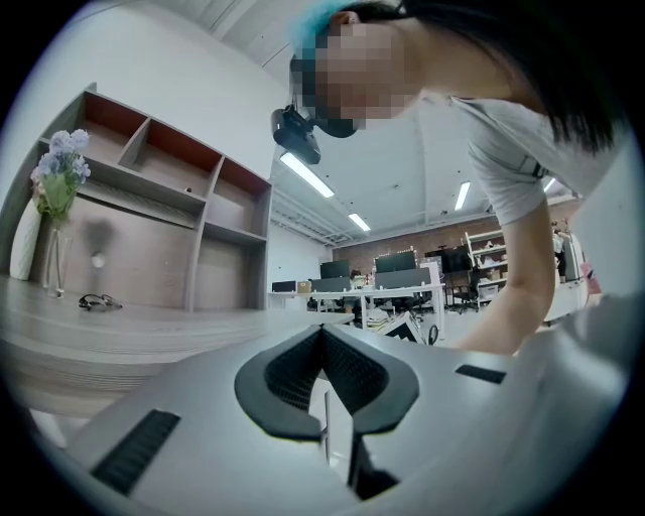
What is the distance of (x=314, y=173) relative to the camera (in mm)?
2144

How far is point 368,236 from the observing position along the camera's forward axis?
501.7 centimetres

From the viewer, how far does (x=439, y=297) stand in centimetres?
177.8

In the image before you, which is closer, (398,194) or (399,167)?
(399,167)

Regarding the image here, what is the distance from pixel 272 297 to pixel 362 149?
3.662 metres

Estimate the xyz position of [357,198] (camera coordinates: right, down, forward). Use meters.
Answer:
(0.849, -1.407, 3.456)

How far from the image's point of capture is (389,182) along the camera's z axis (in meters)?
2.909

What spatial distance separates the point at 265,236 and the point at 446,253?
199.48 inches

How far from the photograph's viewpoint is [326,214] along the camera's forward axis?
4.076 metres

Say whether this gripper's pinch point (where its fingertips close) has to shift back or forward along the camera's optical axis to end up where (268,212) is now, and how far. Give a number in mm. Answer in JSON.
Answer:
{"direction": "forward", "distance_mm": 518}

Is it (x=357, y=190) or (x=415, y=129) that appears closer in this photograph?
(x=415, y=129)

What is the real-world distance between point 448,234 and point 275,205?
5.168m

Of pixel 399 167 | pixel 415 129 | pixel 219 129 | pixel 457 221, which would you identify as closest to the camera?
pixel 219 129

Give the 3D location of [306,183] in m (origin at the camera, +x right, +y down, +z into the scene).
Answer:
(-0.302, -1.474, 2.892)

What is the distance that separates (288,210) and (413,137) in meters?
3.184

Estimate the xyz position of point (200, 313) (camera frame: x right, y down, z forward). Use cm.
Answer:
(-32.9, 15.5, 33.2)

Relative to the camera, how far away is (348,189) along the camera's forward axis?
10.395 ft

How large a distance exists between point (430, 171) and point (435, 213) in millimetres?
2073

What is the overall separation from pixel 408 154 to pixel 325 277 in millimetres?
2776

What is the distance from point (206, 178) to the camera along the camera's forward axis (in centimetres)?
50.3

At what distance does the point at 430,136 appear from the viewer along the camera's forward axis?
66.98 inches

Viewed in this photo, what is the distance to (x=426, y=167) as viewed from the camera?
2.180 m

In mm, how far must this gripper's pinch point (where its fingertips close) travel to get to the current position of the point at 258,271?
542

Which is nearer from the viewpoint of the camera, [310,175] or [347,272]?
[310,175]

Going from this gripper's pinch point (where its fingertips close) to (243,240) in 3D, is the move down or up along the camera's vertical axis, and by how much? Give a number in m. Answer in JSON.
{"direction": "up", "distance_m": 0.119}

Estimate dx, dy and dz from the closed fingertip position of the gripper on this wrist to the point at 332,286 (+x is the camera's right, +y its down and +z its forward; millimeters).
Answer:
(180, 503, 2644)

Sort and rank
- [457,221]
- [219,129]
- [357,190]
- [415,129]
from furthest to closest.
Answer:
[457,221], [357,190], [415,129], [219,129]
